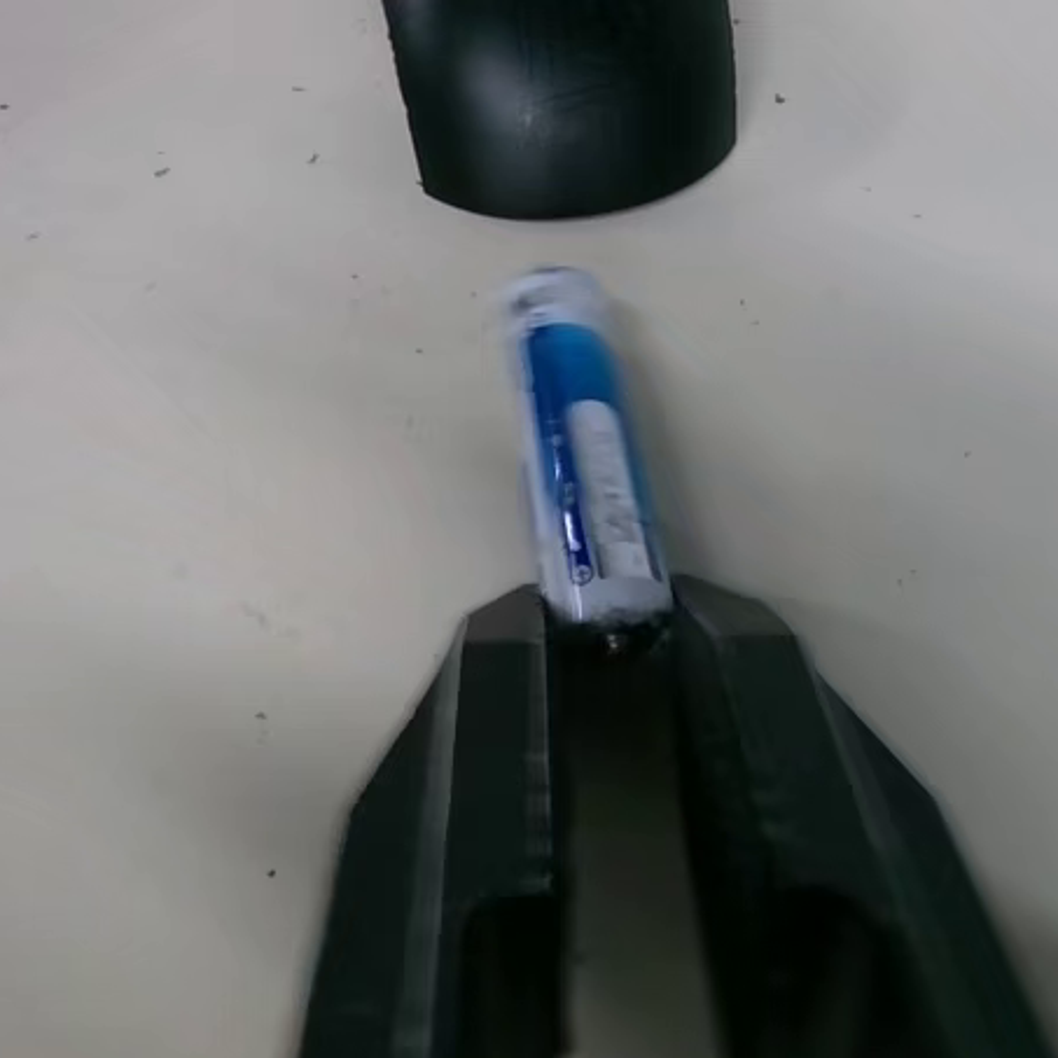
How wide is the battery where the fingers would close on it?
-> 1.2 cm
